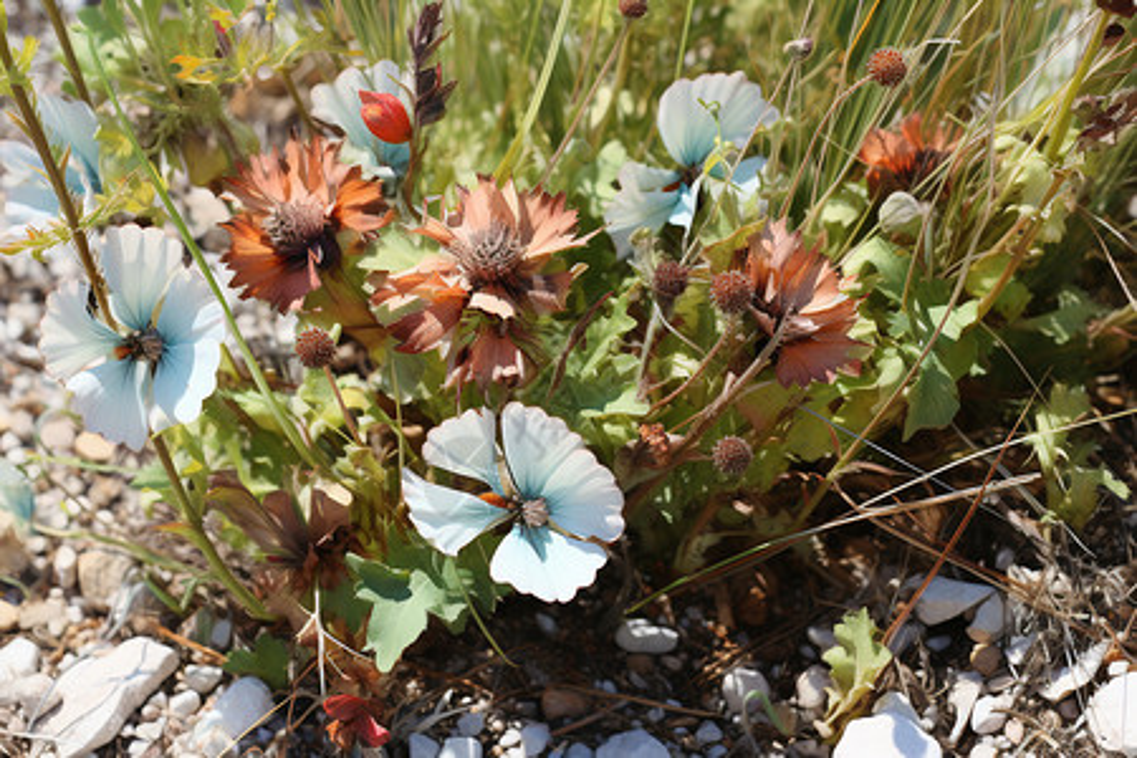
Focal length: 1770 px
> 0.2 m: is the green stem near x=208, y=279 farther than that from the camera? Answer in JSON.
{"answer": true}
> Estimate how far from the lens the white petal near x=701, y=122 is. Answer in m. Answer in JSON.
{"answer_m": 0.450}
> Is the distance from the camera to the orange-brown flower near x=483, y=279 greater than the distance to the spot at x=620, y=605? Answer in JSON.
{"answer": false}
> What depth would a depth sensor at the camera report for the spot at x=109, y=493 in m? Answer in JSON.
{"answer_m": 0.519}
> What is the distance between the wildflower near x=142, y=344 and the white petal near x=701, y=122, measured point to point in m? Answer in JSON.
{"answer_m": 0.150}
